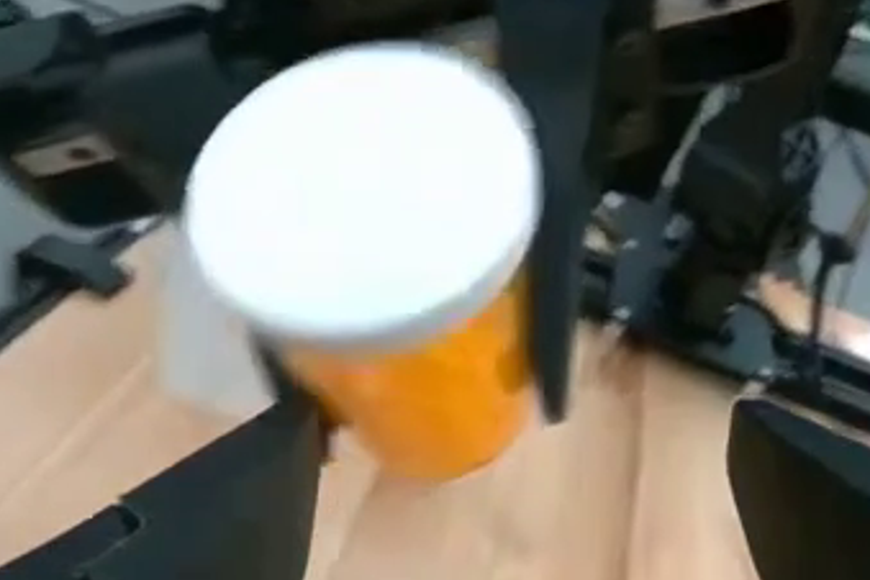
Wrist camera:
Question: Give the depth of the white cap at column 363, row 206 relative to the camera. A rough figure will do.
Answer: It's 11cm away.

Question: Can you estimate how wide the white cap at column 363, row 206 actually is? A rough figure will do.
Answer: Maybe 5cm.

